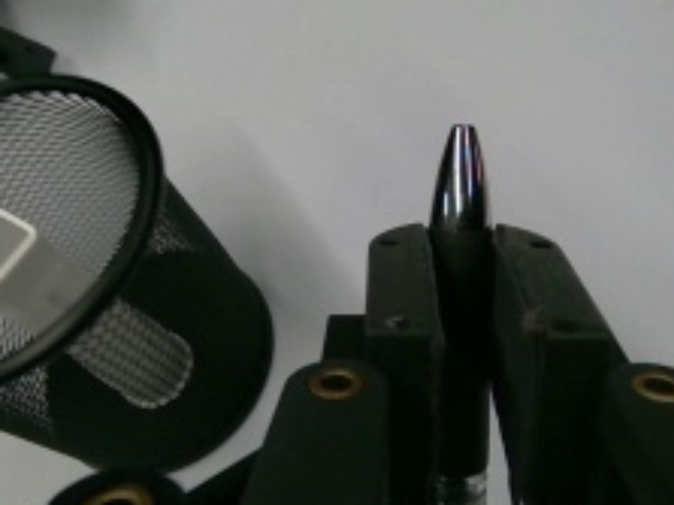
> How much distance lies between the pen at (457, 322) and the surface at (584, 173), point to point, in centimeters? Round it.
17 centimeters
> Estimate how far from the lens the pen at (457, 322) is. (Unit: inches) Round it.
Estimated at 4 inches.
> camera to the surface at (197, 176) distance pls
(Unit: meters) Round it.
0.28 meters from the camera.
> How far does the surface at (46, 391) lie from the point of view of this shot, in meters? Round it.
Close to 0.17 meters.
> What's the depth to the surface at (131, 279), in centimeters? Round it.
That's 15 centimeters.
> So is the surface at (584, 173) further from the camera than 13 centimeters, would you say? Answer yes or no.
yes
